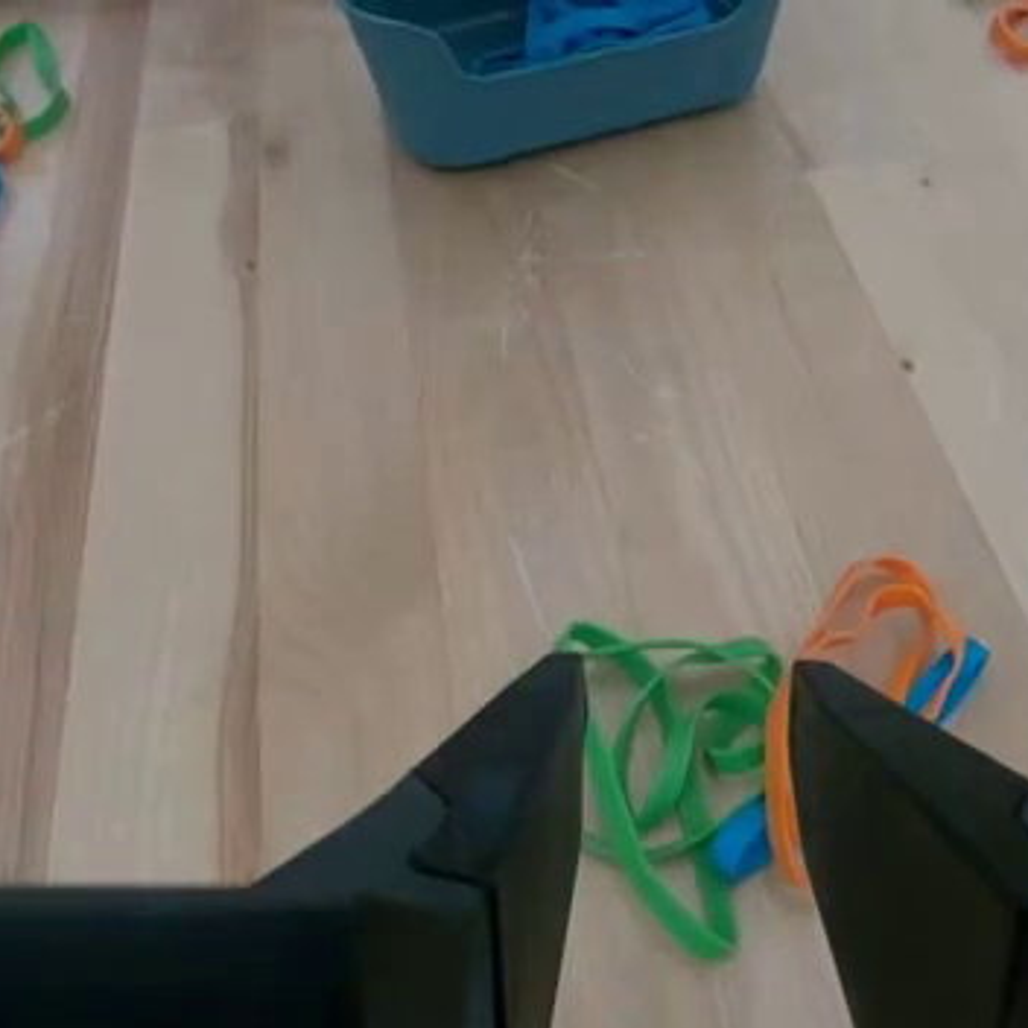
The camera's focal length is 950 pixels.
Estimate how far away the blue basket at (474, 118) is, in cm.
32.8
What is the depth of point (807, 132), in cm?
33.4
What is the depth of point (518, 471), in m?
0.260
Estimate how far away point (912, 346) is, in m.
0.279
